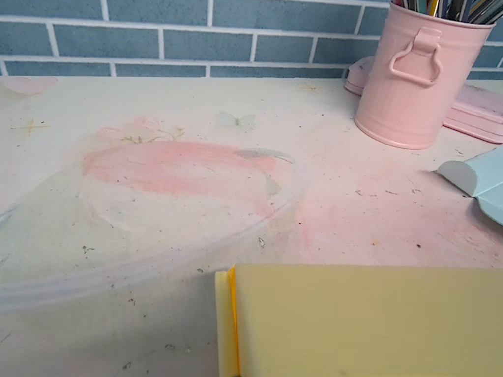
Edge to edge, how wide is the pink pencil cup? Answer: 9 cm
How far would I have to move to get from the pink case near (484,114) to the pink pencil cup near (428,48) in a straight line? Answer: 14 cm
